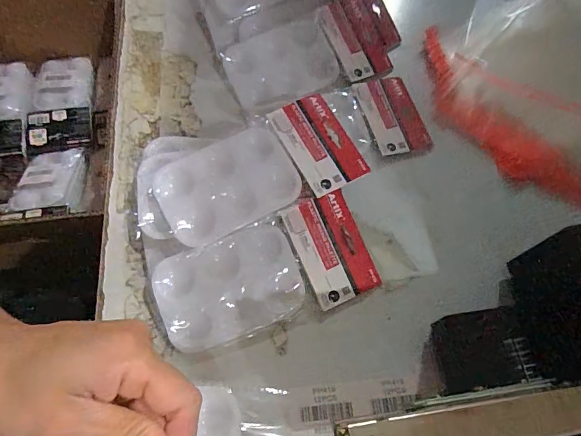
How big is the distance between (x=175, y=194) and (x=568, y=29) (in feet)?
1.742

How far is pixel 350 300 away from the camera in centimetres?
35.7

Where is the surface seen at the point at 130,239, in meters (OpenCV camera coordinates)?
(-0.155, 0.021, 0.382)

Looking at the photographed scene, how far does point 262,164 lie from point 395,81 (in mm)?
206

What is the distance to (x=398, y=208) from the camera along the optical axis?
0.394 metres

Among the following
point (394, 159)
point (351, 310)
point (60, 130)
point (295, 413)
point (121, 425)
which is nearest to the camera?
point (121, 425)

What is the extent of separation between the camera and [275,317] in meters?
0.348

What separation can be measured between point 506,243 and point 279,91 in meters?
0.291

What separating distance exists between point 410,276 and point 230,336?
7.00 inches

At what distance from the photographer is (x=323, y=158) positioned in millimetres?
378

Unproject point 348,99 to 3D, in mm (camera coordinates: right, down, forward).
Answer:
(66, -135, 446)

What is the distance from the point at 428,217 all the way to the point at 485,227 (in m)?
0.058

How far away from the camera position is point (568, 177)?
0.403m

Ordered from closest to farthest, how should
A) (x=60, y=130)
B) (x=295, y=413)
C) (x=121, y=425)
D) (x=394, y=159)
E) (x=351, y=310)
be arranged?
(x=121, y=425) < (x=295, y=413) < (x=351, y=310) < (x=394, y=159) < (x=60, y=130)

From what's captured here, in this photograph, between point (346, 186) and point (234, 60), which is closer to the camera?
point (346, 186)

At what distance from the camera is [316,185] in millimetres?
366

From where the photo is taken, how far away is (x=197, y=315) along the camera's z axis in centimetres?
34.0

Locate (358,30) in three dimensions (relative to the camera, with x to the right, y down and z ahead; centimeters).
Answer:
(8.0, -22.1, 46.2)

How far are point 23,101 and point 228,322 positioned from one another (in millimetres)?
585

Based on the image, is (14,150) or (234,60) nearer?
(234,60)

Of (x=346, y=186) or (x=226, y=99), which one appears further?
(x=226, y=99)

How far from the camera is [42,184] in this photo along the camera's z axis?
0.590m

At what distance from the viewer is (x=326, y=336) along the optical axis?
13.77 inches
